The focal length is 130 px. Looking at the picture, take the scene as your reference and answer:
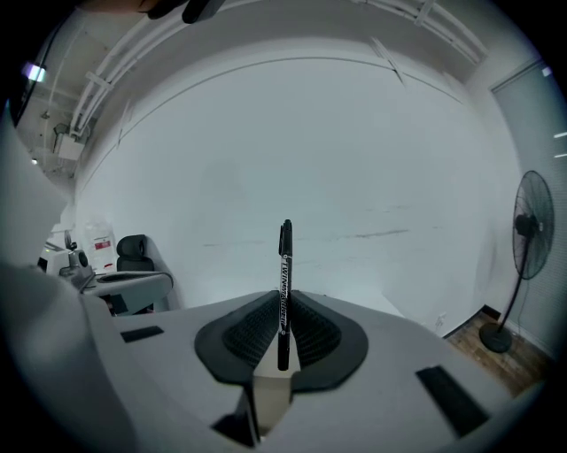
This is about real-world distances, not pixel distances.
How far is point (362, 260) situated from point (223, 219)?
686 mm

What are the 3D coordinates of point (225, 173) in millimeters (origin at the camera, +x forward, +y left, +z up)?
(601, 291, 249)

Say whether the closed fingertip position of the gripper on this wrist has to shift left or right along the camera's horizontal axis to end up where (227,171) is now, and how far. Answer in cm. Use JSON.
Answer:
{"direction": "left", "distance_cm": 27.5}

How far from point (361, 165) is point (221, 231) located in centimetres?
73.4

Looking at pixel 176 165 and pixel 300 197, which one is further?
pixel 176 165

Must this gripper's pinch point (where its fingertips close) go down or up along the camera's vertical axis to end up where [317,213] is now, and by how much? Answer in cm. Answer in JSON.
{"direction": "up", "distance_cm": 10.0}

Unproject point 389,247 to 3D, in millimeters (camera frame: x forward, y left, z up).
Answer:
(540, -500, -110)

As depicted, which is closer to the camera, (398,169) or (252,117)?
(398,169)

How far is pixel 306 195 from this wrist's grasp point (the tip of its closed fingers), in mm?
508

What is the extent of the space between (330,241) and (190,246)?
2.402 ft

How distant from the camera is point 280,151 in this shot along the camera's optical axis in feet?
1.874

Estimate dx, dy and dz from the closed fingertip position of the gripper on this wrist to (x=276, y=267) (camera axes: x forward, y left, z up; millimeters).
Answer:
(492, 30, -147)

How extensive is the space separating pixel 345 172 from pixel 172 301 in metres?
1.321

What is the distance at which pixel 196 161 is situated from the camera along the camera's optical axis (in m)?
0.614

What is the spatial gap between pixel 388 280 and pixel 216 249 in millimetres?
884

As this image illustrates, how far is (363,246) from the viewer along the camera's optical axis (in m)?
0.554

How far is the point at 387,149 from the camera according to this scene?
20.38 inches

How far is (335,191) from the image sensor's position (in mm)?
557

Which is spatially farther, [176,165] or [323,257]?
[176,165]

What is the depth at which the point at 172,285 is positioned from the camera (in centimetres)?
68.0

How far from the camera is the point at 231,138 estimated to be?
1.932 ft

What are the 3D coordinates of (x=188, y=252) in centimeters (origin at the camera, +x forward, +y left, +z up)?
(64.8, 54.2, -15.9)

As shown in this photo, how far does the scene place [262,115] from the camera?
0.568 m

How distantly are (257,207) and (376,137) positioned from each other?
685mm

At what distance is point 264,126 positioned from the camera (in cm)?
57.1
